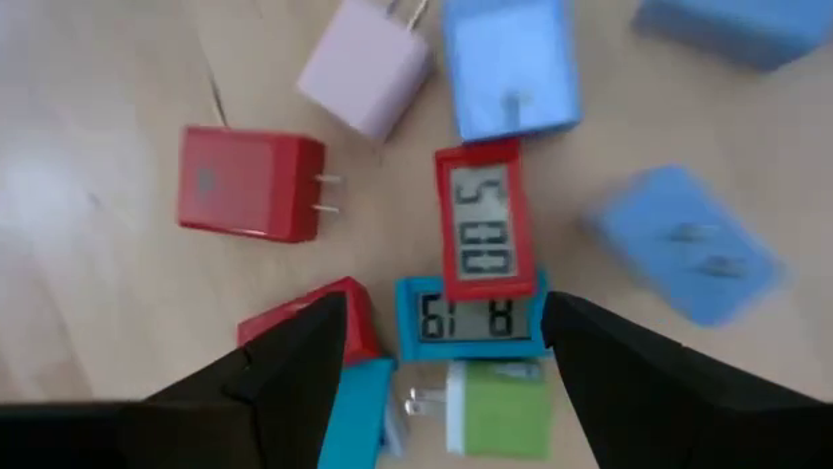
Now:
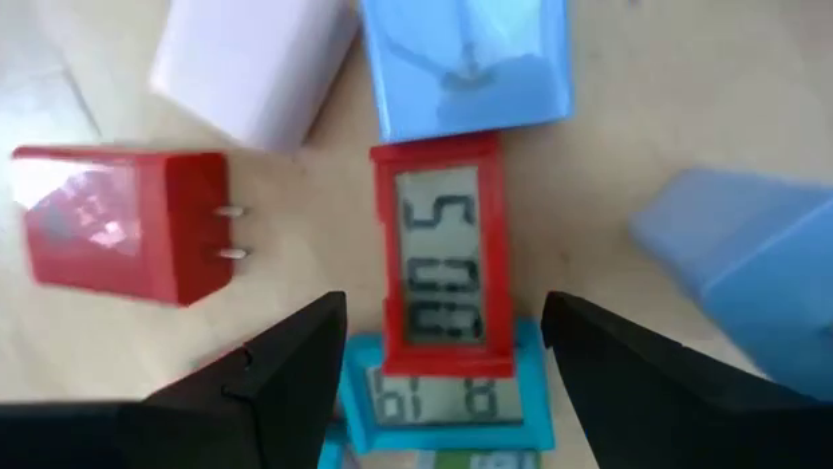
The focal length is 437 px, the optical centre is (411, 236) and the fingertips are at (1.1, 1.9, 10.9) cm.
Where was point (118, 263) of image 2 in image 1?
[246, 209]
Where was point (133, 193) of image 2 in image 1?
[270, 160]
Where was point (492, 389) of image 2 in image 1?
[509, 313]
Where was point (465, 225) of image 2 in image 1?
[499, 201]
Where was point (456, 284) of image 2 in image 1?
[493, 238]
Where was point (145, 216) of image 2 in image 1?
[277, 176]
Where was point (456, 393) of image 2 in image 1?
[482, 316]
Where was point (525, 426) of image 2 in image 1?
[532, 340]
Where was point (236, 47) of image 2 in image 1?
[363, 67]
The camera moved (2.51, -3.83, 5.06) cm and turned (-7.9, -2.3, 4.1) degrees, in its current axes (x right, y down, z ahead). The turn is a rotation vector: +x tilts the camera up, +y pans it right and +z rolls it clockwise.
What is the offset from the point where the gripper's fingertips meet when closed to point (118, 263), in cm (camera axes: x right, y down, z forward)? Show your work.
In image 1: (246, 209)
Lens distortion: small
Without the rotation = (246, 209) rotated by (7.9, 2.3, -4.1) degrees = (260, 160)
Shift in x = 260 - 118 = 142 px
Pixels from centre = 260 - 411 = -151 px
Depth = (focal length * move right - pixels from centre * move ahead) / shift = (437 * 2.51 - (-151) * 5.06) / 142 = (1096.87 - (-764.06)) / 142 = 1860.93 / 142 = 13.1 cm
Right of the camera = (x - centre x) * depth / focal length = (118 - 411) * 13.1 / 437 = -8.8 cm
Down from the camera = (y - centre y) * depth / focal length = (263 - 236) * 13.1 / 437 = 0.8 cm
From the fingertips = (right, down, depth) - fingertips = (-8.8, 0.8, 13.1) - (1.1, 1.9, 10.9) = (-9.9, -1.1, 2.2) cm
Between the fingers? no
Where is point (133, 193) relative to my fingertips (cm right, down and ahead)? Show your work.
In image 1: (270, 160)
Lens distortion: small
Without the rotation = (270, 160) rotated by (7.9, 2.3, -4.1) degrees = (278, 107)
Shift in x = 278 - 133 = 145 px
Pixels from centre = 278 - 411 = -133 px
Depth = (focal length * move right - pixels from centre * move ahead) / shift = (437 * 2.51 - (-133) * 5.06) / 145 = (1096.87 - (-672.98)) / 145 = 1769.85 / 145 = 12.2 cm
Right of the camera = (x - centre x) * depth / focal length = (133 - 411) * 12.2 / 437 = -7.8 cm
Down from the camera = (y - centre y) * depth / focal length = (193 - 236) * 12.2 / 437 = -1.2 cm
From the fingertips = (right, down, depth) - fingertips = (-7.8, -1.2, 12.2) - (1.1, 1.9, 10.9) = (-8.9, -3.1, 1.3) cm
Between the fingers? no
